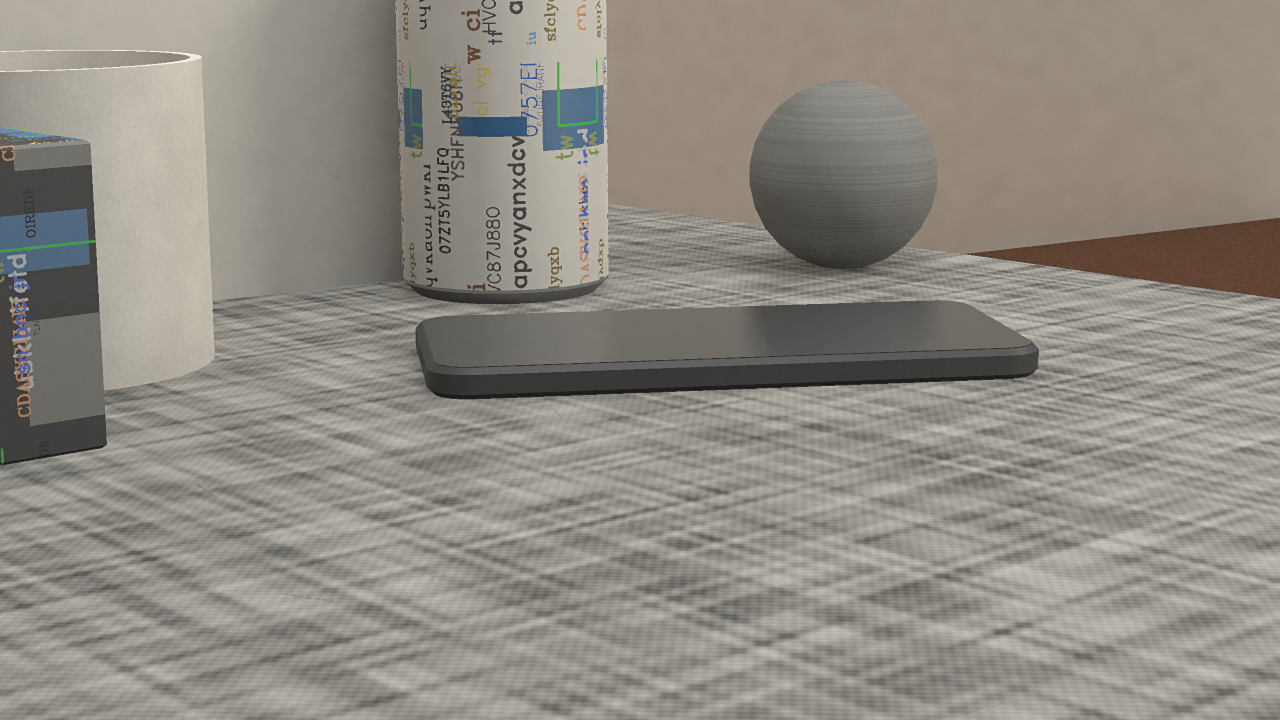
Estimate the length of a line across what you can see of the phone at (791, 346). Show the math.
Real size ≈ 15.9 cm
Edge pixels: (419, 358), (1028, 339)
Size in pixels = sqrt((1028 - 419)^2 + (358 - 339)^2) = 609 px
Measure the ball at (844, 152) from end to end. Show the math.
Real size ≈ 6.2 cm
Edge pixels: (844, 80), (844, 268)
Size in pixels = 268 - 80 = 188 px
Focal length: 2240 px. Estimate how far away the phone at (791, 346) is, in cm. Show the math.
Distance from the camera = focal length * real size / size in pixels = 2240 * 15.9 / 609 = 58.5 cm
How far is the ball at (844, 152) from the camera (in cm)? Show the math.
Distance from the camera = focal length * real size / size in pixels = 2240 * 6.2 / 188 = 73.9 cm
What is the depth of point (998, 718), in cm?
33.7
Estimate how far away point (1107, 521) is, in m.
0.444
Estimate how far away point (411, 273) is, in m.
0.706
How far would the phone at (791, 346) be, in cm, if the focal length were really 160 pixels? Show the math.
Distance from the camera = focal length * real size / size in pixels = 160 * 15.9 / 609 = 4.2 cm
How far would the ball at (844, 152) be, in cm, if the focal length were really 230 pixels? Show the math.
Distance from the camera = focal length * real size / size in pixels = 230 * 6.2 / 188 = 7.6 cm
